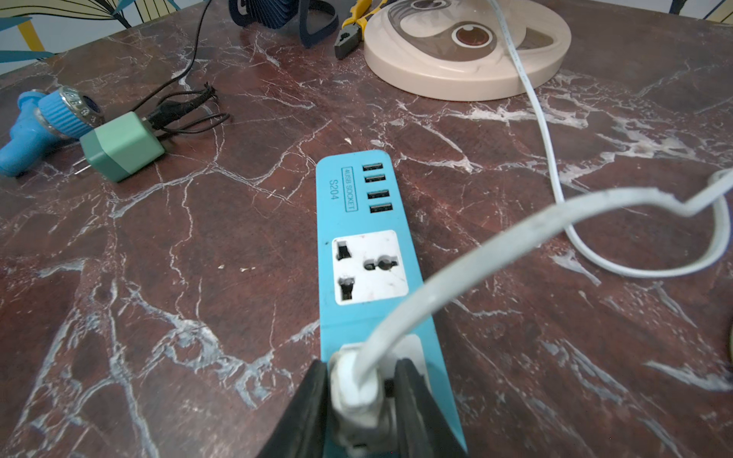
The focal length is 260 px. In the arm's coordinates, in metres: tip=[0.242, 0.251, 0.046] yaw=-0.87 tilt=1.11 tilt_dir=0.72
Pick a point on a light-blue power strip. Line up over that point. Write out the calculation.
Light-blue power strip: pixel (368, 221)
Going straight down, the gripper lands at: (361, 372)
Gap right in the picture: about 0.003 m
Gap up in the picture: about 0.069 m
Picture right, in the arm's axes = (cos(yaw), sin(yaw)) = (cos(-0.87), sin(-0.87)) = (0.645, -0.764)
Picture up, in the arm's axes = (-sin(yaw), cos(yaw)) = (0.764, 0.645)
Move = gap right * picture right + gap up * picture up = 0.003 * (0.645, -0.764) + 0.069 * (0.764, 0.645) = (0.055, 0.042) m
Target = tip + move = (0.242, 0.251) + (0.055, 0.042) = (0.297, 0.293) m
Length of the move = sqrt(0.055^2 + 0.042^2) = 0.069 m
Lined up before moving (within 0.02 m)? 0.069 >= 0.02, so no
